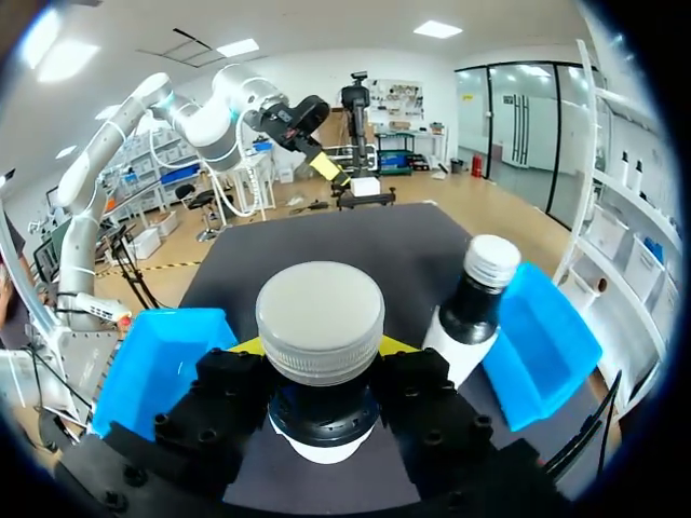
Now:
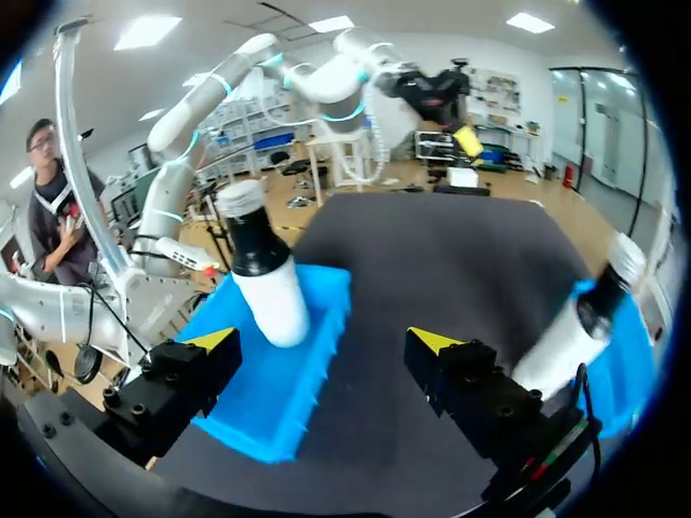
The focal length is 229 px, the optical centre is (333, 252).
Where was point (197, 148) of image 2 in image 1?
[99, 198]
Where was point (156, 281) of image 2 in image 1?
[81, 336]
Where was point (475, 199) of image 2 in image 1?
[367, 210]
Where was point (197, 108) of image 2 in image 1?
[95, 160]
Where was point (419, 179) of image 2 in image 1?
[323, 195]
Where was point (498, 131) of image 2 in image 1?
[401, 136]
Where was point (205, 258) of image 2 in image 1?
[119, 309]
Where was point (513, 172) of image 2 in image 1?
[419, 172]
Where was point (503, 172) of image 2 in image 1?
[409, 174]
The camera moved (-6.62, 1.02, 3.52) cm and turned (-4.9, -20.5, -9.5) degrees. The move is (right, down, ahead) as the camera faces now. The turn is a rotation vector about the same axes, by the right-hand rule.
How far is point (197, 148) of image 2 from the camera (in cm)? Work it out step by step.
In image 1: (99, 198)
Lens distortion: too large to triangulate
Depth by eye ≈ 48.2 cm
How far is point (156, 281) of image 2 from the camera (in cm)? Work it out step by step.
In image 1: (81, 336)
Lens distortion: too large to triangulate
Depth by eye ≈ 37.8 cm
